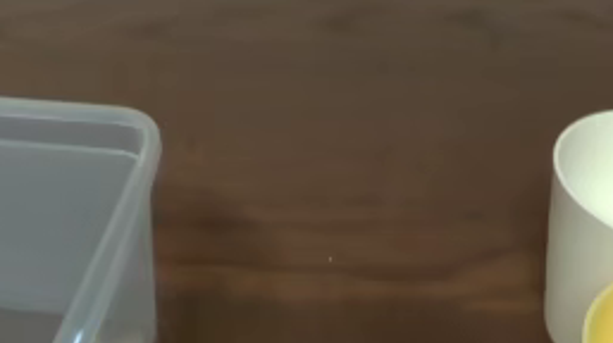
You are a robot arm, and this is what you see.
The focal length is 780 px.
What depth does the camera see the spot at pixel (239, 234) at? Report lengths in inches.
Close to 14.4 inches.
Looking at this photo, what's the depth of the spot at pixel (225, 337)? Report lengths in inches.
Around 12.5 inches.
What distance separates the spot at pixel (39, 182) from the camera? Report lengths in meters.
Estimated at 0.285 meters.
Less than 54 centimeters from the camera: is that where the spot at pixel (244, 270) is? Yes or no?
Yes.
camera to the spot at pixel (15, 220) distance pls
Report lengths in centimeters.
That's 29.8 centimeters.
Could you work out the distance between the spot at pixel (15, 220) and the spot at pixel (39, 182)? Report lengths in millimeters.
Roughly 24 millimeters.
